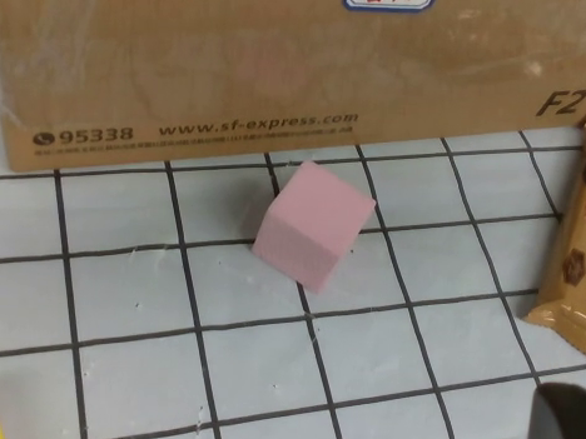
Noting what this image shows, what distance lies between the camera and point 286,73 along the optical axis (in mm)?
313

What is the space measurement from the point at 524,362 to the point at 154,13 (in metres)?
0.218

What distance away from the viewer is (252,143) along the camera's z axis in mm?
358

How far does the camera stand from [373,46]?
312mm

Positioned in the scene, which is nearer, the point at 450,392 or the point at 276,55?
the point at 276,55

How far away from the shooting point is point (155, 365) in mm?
301

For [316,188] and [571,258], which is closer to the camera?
[316,188]

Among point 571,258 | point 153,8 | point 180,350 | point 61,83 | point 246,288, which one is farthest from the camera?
point 571,258

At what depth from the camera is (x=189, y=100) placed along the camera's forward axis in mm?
313

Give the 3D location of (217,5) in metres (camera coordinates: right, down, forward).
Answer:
(-0.026, -0.074, 0.267)

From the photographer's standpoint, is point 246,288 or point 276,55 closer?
point 276,55

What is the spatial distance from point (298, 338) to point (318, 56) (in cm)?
11.8

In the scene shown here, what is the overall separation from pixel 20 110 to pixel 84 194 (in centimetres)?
5.5

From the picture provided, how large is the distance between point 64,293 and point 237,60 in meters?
0.117

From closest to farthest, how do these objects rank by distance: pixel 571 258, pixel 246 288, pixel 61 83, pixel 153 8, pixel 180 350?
pixel 153 8
pixel 61 83
pixel 180 350
pixel 246 288
pixel 571 258

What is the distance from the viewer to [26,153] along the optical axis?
0.317 meters

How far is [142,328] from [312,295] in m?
0.076

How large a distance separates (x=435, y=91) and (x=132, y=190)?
0.147 meters

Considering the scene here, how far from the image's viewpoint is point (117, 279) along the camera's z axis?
31.7 centimetres

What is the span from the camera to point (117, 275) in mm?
318

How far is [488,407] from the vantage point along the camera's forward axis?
1.069ft

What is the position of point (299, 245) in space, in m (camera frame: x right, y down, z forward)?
(0.003, 0.011, 0.316)

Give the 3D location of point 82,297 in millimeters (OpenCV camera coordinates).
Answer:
(-86, 32, 310)
